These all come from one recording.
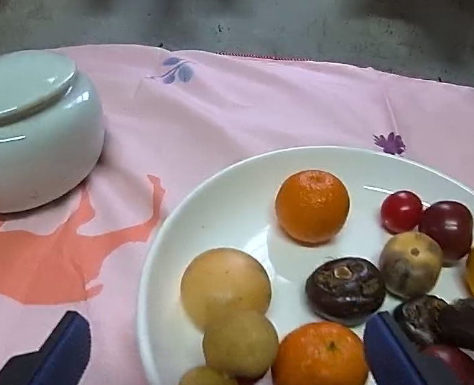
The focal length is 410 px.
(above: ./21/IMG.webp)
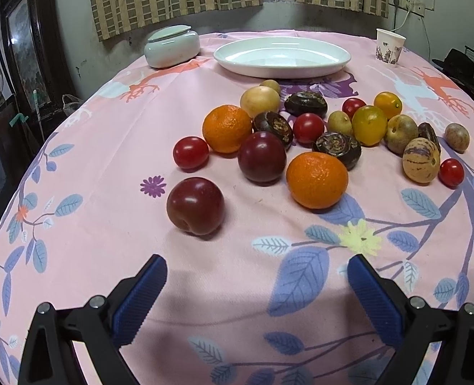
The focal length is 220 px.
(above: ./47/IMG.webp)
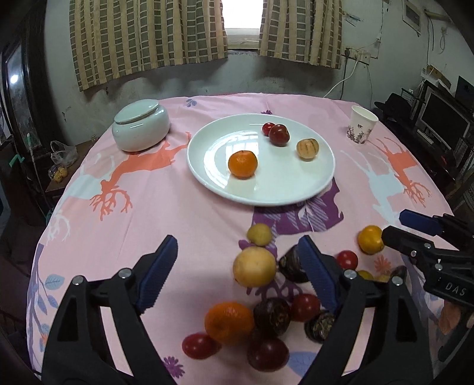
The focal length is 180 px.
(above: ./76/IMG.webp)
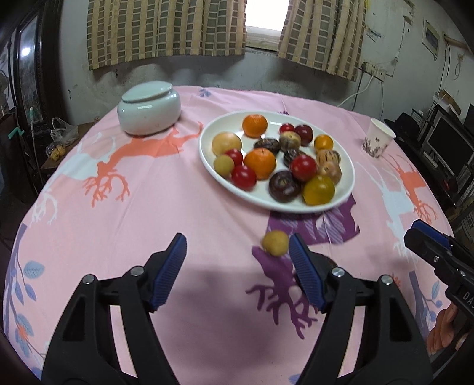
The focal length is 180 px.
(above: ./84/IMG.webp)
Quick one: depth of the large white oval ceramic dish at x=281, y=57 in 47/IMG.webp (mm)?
Close to 379 millimeters.
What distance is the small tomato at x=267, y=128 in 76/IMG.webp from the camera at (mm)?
I'd estimate 357 millimeters.
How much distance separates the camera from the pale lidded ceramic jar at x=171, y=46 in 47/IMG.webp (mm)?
Roughly 398 millimeters from the viewpoint.
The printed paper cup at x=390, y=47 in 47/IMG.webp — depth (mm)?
Estimated at 313 millimeters.
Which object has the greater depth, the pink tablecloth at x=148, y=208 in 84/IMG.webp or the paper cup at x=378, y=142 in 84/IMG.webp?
The more distant is the paper cup.
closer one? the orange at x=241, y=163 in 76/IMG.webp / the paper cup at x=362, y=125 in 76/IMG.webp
It's the orange.
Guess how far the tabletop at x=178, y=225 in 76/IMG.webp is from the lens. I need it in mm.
Depth: 230 millimeters.
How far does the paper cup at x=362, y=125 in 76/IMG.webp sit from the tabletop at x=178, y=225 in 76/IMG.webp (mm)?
It comes to 413 millimeters.
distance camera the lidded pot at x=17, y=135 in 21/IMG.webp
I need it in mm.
The lidded pot at x=17, y=135 in 21/IMG.webp sits about 230 millimeters away.
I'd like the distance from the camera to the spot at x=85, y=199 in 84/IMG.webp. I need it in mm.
Maybe 194 millimeters.
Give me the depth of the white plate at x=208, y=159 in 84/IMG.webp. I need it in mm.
That's 240 millimeters.
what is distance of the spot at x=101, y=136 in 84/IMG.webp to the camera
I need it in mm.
Roughly 296 millimeters from the viewpoint.
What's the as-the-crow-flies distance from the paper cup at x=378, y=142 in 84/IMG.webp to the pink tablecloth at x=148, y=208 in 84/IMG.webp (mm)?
Roughly 451 millimeters in a straight line.
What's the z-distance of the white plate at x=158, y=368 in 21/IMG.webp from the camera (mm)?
It's roughly 160 millimeters from the lens.
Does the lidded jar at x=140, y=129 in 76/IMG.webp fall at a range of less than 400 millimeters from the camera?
Yes
